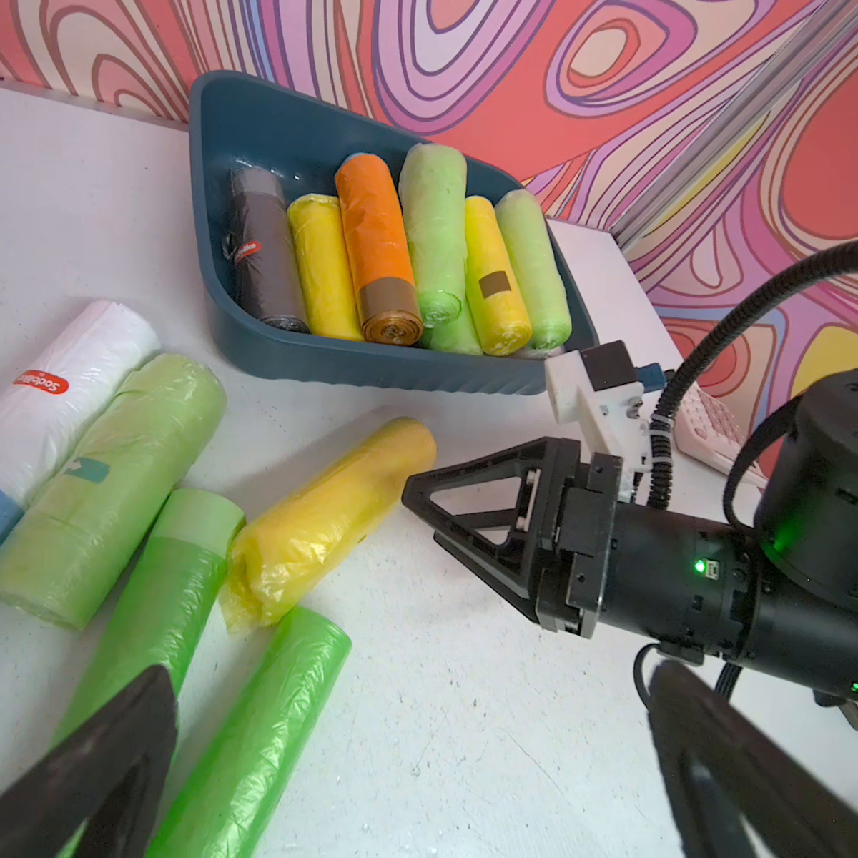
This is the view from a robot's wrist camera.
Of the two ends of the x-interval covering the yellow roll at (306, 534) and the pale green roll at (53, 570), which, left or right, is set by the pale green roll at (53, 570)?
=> Left.
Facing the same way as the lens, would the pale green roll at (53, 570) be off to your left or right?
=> Left.
